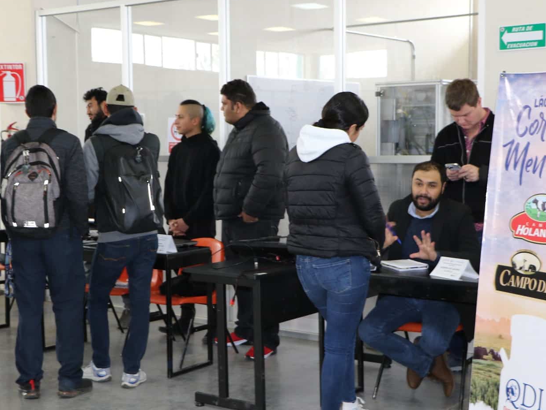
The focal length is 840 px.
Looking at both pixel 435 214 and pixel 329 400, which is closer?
pixel 329 400

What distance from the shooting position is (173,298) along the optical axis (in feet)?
15.1

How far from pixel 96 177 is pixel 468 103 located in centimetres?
184

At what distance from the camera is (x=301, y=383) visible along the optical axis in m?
4.37

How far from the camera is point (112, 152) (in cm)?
411

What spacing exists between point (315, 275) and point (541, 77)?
1139 mm

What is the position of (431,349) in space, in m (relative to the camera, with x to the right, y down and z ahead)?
(0.73, 0.66, 3.87)

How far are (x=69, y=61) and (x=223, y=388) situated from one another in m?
3.58

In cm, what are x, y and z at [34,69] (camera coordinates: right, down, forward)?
(-184, -105, 649)

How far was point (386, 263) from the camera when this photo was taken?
12.3 feet

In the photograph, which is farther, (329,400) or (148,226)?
(148,226)

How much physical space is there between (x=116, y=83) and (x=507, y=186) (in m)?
4.19

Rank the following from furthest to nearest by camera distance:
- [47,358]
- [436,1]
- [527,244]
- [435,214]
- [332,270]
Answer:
[436,1] > [47,358] > [435,214] > [332,270] > [527,244]

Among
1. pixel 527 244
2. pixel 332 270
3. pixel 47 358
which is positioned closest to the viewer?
pixel 527 244

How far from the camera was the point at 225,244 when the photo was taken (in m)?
4.97

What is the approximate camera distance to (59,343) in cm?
415

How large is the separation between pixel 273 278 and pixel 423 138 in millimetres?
1814

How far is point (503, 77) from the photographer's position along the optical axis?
2853mm

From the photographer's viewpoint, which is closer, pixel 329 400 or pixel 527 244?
pixel 527 244

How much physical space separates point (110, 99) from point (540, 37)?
2231 millimetres

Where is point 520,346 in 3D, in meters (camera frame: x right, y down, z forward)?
(0.80, 0.45, 2.70)

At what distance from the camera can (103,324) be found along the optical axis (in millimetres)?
4310

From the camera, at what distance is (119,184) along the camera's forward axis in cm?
407
